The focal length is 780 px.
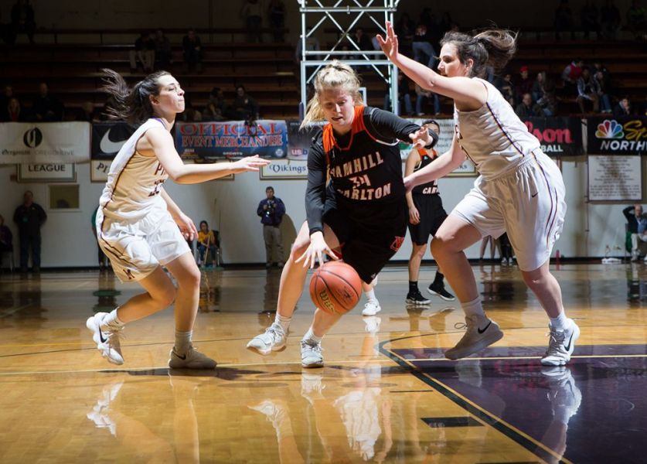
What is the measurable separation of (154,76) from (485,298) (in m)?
5.15

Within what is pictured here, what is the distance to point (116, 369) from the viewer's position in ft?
14.8

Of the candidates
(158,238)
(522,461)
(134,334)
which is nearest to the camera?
(522,461)

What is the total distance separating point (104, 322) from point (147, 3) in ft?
60.6

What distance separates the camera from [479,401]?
11.3ft

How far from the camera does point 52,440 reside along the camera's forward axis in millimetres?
2938

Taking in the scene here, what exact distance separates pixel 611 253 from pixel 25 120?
13590 mm

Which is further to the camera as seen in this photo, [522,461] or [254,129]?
[254,129]

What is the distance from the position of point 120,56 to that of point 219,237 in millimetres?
5946

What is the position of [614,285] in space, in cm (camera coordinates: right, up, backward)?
(378, -70, -1012)

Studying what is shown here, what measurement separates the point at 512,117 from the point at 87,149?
14.4 m

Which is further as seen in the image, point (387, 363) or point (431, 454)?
point (387, 363)

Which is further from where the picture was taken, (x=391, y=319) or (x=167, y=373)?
(x=391, y=319)

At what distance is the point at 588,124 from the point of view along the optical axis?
17781 millimetres

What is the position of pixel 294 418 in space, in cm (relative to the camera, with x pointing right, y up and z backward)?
(-12, -76, -320)

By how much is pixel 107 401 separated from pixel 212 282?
856 centimetres

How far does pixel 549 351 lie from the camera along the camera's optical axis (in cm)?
436

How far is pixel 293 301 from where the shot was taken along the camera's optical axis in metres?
4.45

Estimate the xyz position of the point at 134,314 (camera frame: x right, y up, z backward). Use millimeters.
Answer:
(-1072, -468, -4438)

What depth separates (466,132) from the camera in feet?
13.6

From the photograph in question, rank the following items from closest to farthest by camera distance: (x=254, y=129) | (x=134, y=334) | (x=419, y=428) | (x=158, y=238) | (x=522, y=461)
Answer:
(x=522, y=461), (x=419, y=428), (x=158, y=238), (x=134, y=334), (x=254, y=129)

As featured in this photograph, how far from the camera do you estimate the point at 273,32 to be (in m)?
20.8

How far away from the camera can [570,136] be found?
17609 mm
